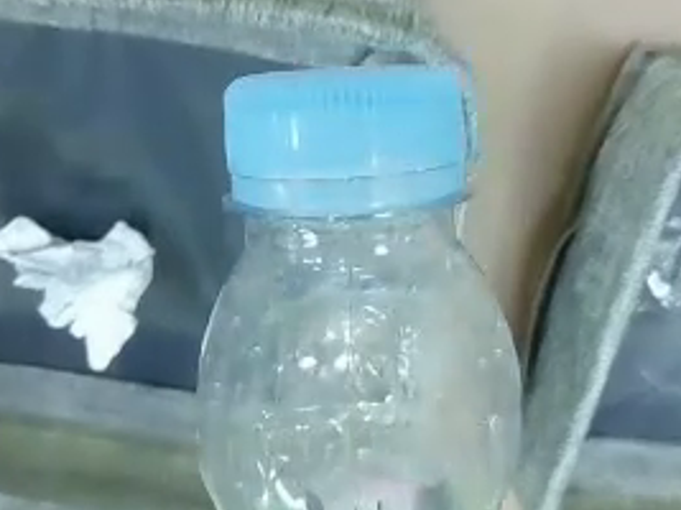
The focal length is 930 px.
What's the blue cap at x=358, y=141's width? 0.7 in.
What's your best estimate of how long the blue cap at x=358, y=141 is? 1.2 in.
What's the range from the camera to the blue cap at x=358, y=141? 4.1 in.
